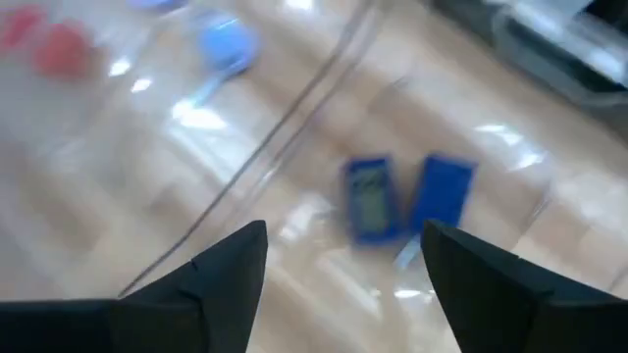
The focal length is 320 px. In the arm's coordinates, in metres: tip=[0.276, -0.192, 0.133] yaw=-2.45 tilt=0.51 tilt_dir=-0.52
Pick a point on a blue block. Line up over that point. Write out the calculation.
Blue block: pixel (374, 212)
Where the gripper would land: (367, 220)
Offset right in the image ~ 0.004 m
Offset up in the image ~ 0.005 m
Image right, in the arm's axes = (cos(yaw), sin(yaw)) = (cos(-2.45), sin(-2.45)) = (-0.770, -0.638)
Image up, in the arm's axes = (-sin(yaw), cos(yaw)) = (0.638, -0.770)
Move = offset right * image right + offset up * image up = 0.004 * (-0.770, -0.638) + 0.005 * (0.638, -0.770) = (0.000, -0.006) m
Target = tip + move = (0.276, -0.192) + (0.000, -0.006) = (0.276, -0.198) m
Length of the move = sqrt(0.000**2 + (-0.006)**2) = 0.006 m
Lined up before moving (within 0.02 m)? 0.006 < 0.02, so yes
